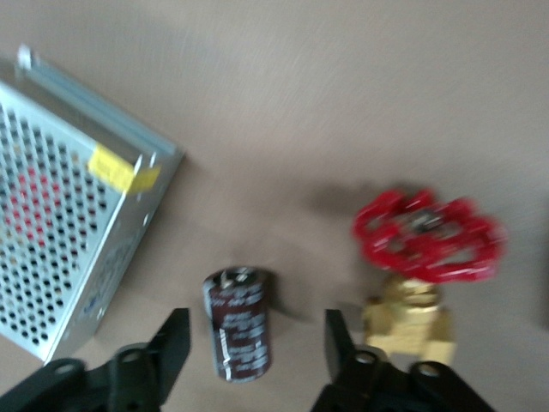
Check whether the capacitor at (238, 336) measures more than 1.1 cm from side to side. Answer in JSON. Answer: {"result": true}
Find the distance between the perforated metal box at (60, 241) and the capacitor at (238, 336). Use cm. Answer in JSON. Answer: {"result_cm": 8.7}
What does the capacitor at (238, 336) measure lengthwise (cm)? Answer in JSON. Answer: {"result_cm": 5.2}
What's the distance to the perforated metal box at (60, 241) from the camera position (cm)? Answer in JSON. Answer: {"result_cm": 14.2}
